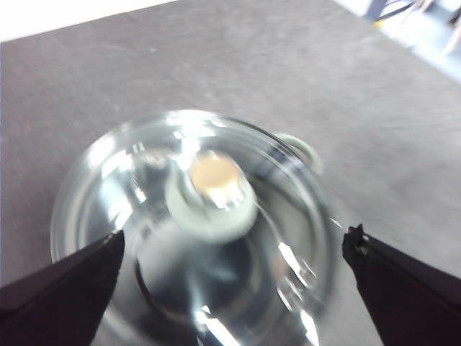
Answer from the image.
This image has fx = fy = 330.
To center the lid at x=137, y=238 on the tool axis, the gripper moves 102 mm to the left and 111 mm down.
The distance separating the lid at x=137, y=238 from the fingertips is 236 mm.
